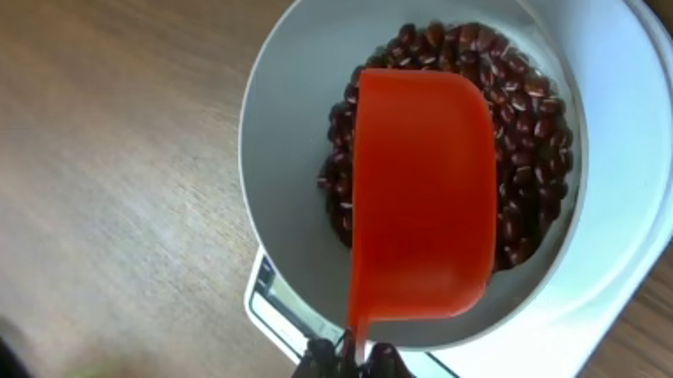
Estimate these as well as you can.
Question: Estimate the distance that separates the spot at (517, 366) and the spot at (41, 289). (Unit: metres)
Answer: 0.400 metres.

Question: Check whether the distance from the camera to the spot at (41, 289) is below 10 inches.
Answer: No.

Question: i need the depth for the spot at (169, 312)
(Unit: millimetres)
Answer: 378 millimetres.

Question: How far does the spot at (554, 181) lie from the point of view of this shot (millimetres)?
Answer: 182 millimetres.

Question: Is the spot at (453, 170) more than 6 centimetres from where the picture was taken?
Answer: Yes.

